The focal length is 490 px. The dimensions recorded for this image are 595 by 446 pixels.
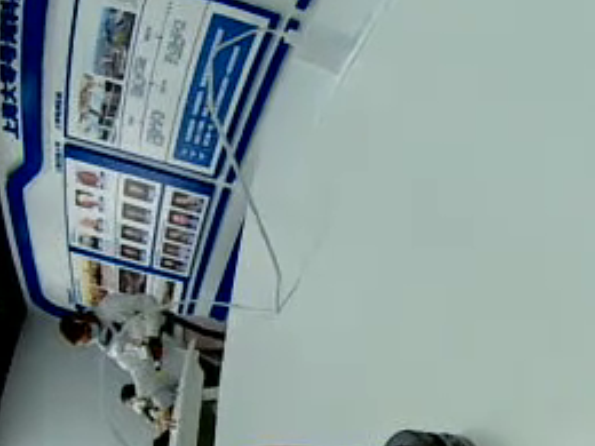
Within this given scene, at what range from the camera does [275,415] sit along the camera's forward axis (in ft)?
1.23

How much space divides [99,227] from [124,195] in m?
0.41

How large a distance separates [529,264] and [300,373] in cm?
23.6

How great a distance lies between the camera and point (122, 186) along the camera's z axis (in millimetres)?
3033

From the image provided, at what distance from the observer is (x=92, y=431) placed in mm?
3615

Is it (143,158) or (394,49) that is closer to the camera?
(394,49)

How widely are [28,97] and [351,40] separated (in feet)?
8.91

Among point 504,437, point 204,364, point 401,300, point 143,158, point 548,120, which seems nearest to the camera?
point 504,437

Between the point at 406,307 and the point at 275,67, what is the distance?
2.35 meters

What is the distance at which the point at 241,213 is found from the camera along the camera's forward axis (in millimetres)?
3177

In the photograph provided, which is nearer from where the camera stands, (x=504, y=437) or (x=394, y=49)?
(x=504, y=437)

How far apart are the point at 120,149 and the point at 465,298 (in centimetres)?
293.1

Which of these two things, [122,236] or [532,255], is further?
[122,236]

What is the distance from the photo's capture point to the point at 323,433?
10.21 inches

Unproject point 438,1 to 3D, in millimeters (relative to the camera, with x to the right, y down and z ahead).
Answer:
(84, -147, 284)

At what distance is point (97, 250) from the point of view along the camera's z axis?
137.30 inches

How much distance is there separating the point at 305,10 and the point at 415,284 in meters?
2.21

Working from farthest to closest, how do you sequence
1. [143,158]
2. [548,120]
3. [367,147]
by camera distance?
[143,158] > [367,147] > [548,120]

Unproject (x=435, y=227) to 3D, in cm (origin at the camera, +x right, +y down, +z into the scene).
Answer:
(5.8, 0.2, 19.7)

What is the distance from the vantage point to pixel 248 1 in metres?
2.12

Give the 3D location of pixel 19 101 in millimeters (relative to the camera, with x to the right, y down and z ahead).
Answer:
(-1724, -749, 2538)

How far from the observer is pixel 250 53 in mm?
2341

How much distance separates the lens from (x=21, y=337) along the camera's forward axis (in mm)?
3934
